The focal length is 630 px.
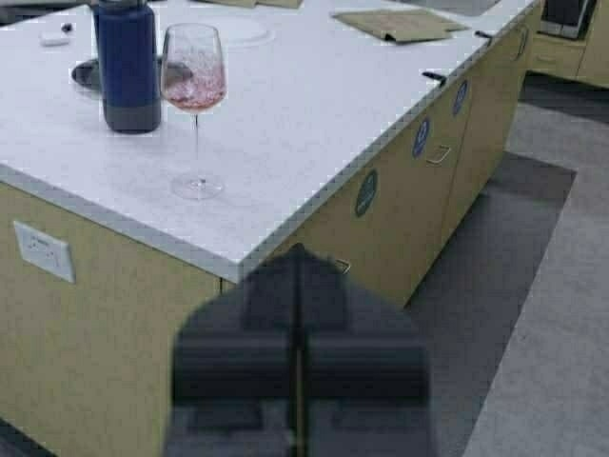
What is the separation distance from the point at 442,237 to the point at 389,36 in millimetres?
772

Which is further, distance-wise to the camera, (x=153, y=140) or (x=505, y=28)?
(x=505, y=28)

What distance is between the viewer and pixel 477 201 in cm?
251.0

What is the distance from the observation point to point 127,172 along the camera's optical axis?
35.03 inches

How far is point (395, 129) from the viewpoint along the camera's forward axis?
1110 millimetres

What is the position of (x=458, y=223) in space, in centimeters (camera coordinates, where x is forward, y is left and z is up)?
(223.5, -53.8, 8.7)

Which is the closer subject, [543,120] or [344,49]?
[344,49]

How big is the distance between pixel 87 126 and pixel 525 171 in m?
2.181

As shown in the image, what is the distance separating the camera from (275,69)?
4.161ft

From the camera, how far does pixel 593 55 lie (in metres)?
3.423

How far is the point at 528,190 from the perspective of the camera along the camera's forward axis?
8.573 ft

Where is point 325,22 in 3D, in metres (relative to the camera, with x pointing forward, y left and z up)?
(1.563, -0.049, 0.559)

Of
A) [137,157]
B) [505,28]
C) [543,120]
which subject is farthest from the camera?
[543,120]

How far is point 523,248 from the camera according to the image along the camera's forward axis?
89.20 inches

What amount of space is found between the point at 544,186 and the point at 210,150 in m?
2.046

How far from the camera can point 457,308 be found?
6.476 feet

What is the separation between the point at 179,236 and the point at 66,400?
627 mm

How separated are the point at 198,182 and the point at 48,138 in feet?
0.886

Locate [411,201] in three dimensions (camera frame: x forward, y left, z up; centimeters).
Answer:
(149.3, -24.9, 11.0)

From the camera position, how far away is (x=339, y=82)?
123.1 centimetres

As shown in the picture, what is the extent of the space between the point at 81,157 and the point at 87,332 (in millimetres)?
301

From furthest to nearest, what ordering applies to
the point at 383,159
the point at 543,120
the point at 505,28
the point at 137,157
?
the point at 543,120 > the point at 505,28 > the point at 383,159 > the point at 137,157

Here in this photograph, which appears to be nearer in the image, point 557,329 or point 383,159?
point 383,159
